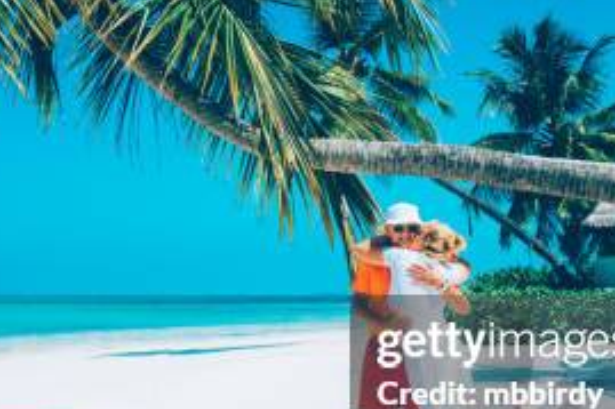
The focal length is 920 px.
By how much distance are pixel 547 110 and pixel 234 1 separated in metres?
24.5

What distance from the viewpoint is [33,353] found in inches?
957

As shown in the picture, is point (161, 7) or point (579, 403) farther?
point (579, 403)

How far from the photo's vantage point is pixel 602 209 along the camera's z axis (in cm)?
2203

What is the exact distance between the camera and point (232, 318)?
57434mm

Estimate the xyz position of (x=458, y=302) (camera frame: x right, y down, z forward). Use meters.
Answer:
(0.76, 0.50, 4.74)

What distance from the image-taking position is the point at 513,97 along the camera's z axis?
28.8 meters

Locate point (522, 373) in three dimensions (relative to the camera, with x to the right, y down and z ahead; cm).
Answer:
(281, 223, 1243)

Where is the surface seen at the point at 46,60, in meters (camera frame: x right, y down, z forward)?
(-1.81, -1.00, 6.24)

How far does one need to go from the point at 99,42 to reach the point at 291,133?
157 centimetres

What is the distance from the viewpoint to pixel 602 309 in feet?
52.6

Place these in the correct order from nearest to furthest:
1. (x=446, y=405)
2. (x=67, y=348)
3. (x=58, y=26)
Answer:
(x=446, y=405), (x=58, y=26), (x=67, y=348)

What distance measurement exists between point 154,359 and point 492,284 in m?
7.46

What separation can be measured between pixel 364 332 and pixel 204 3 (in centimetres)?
194

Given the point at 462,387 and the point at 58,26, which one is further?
the point at 58,26

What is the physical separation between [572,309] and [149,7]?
40.7ft

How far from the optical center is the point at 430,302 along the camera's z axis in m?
4.68

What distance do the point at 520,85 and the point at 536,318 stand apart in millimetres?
14527

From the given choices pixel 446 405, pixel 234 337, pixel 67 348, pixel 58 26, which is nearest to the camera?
pixel 446 405

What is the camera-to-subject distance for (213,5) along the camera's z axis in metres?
4.72

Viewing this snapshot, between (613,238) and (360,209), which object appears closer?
(360,209)

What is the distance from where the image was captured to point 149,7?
4.71 meters

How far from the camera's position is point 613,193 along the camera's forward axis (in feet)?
15.1
